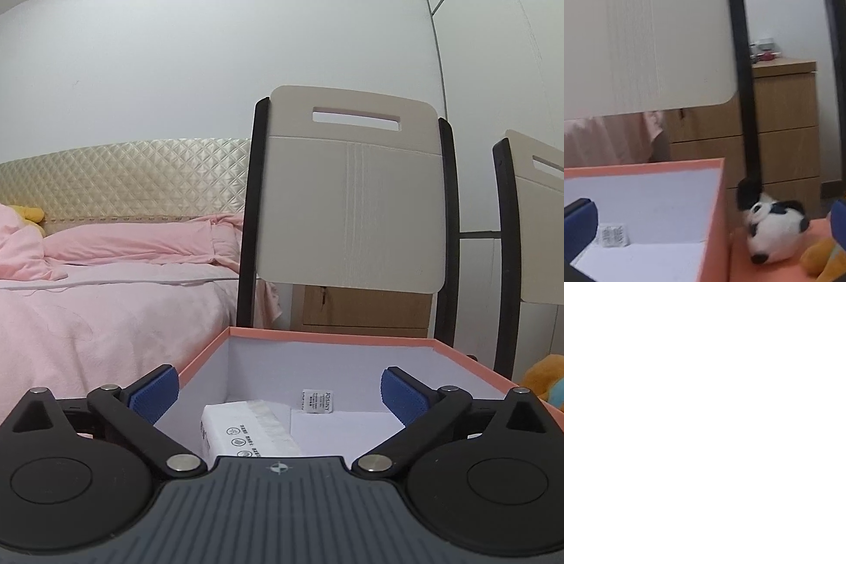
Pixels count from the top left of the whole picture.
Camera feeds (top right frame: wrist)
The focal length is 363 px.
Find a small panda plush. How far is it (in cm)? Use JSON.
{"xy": [774, 227], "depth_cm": 31.2}
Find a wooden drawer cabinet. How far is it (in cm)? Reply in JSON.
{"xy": [771, 123], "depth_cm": 89.9}
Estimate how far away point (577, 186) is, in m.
0.454
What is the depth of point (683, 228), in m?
0.445
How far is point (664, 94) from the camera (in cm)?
46.9
